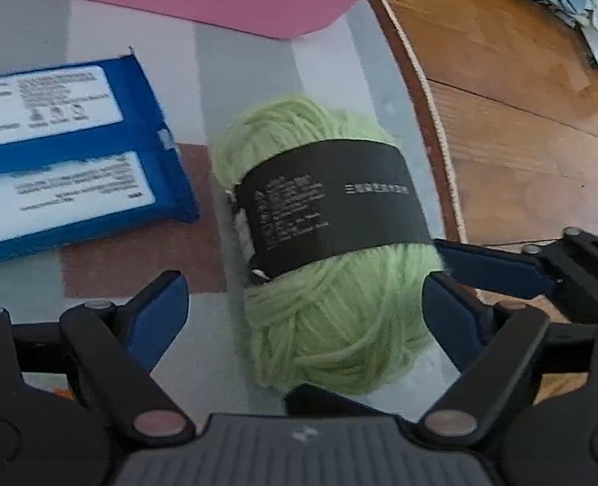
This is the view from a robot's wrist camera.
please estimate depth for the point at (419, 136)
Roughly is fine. 32 cm
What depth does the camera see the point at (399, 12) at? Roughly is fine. 37 cm
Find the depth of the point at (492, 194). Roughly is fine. 36 cm
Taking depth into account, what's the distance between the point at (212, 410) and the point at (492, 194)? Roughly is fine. 27 cm
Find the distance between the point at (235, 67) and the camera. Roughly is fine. 25 cm
